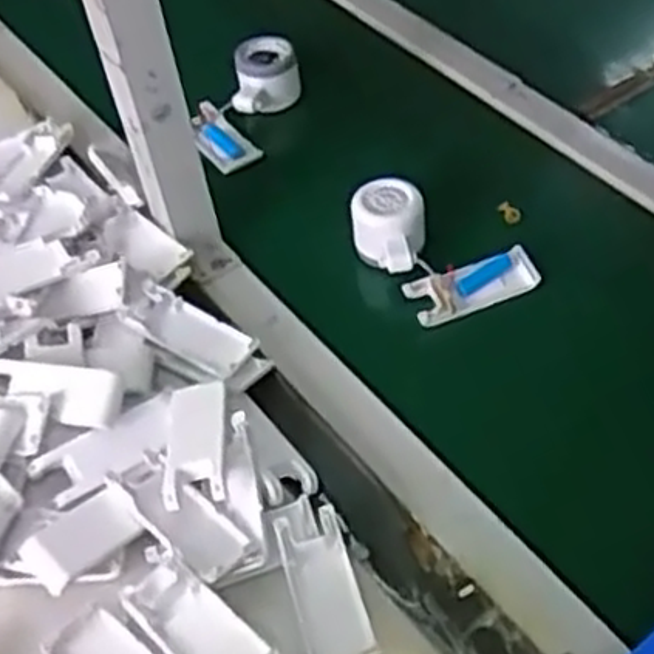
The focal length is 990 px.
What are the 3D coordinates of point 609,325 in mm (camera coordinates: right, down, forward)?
(225, -1, 776)

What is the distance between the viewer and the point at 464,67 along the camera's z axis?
977 mm

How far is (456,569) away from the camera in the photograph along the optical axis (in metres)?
0.62

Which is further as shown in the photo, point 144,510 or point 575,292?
point 575,292

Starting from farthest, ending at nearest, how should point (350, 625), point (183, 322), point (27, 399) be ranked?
point (183, 322)
point (27, 399)
point (350, 625)

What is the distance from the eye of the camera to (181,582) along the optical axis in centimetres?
60.6

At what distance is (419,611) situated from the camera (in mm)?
606

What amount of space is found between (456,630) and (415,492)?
0.10 meters

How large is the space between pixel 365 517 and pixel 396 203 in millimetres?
258

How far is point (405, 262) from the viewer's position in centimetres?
76.8

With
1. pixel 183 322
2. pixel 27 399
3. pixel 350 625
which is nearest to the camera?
pixel 350 625

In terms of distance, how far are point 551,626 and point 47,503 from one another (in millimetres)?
320

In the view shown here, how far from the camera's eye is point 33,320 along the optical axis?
734 mm

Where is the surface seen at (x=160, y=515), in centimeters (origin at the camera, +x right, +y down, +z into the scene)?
(-10.1, 11.5, 63.6)

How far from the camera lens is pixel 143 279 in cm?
76.9

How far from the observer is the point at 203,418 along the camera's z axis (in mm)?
680

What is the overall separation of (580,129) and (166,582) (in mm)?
563

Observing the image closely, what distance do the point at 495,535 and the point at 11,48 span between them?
29.53 inches

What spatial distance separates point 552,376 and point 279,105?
0.38 m

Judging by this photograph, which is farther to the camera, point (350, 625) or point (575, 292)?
point (575, 292)

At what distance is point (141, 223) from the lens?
33.54 inches

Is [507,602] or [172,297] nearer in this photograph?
[507,602]

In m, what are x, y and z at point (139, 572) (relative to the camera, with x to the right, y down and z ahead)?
(-0.114, 0.151, 0.641)
